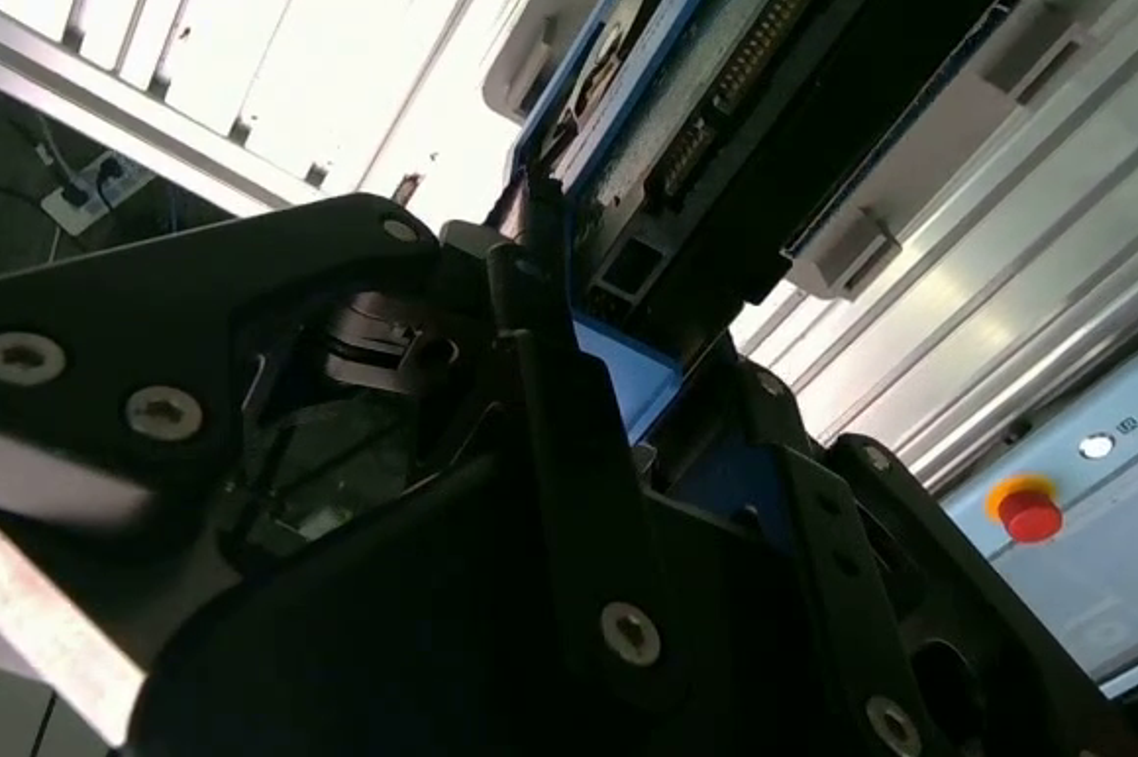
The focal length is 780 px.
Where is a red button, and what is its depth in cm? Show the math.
Location: (1031, 516)
Endpoints: (1031, 491), (1031, 542)
Size in pixels = 542 - 491 = 51 px
True size ~ 2.8 cm
Distance from the camera = focal length * true size / size in pixels = 780 * 2.8 / 51 = 42.8 cm
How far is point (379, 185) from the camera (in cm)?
38.2
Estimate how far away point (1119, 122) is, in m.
0.356
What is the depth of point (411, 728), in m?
0.057
